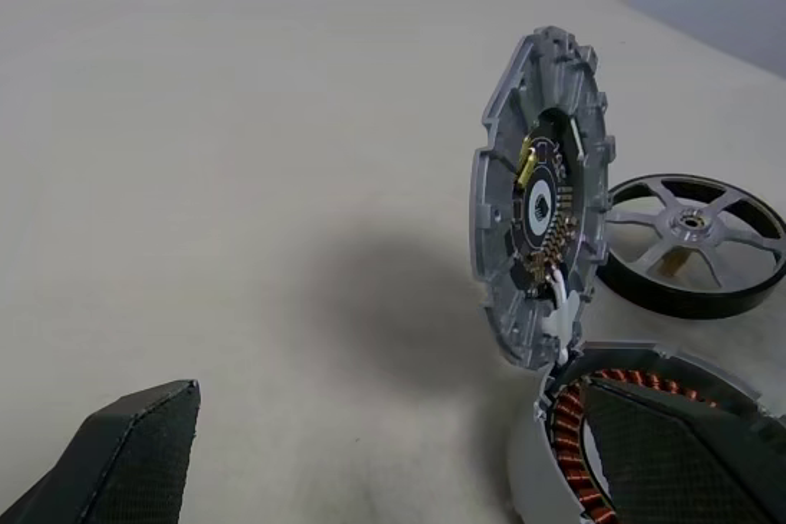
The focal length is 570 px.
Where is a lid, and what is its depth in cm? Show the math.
Pixel: (538, 185)
Edges: (527, 366), (554, 27)
Size in the image = √((554 − 527)² + (366 − 27)²) = 340 px
Real size ≈ 7.5 cm
Depth = focal length × real size / size in the image = 570 × 7.5 / 340 = 12.6 cm
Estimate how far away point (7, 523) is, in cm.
6.2
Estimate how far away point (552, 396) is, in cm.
14.2
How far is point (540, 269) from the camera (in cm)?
13.9
